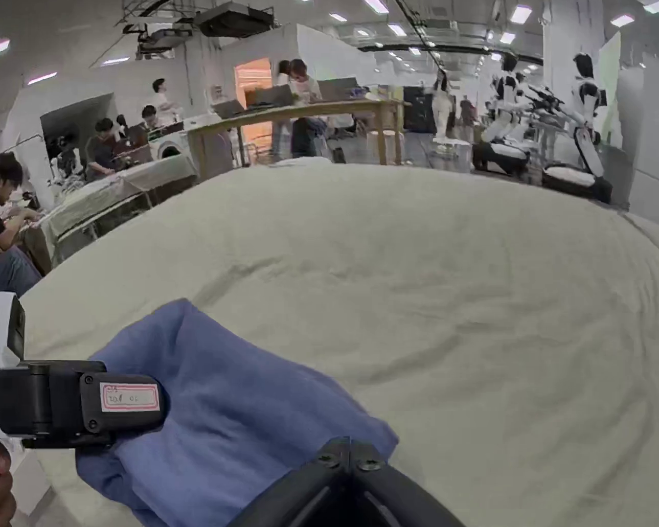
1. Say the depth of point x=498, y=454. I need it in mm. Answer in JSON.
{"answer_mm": 159}
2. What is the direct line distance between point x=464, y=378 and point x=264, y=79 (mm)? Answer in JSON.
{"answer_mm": 7852}
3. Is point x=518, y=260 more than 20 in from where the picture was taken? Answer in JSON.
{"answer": false}
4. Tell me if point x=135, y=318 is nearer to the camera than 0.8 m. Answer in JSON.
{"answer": true}
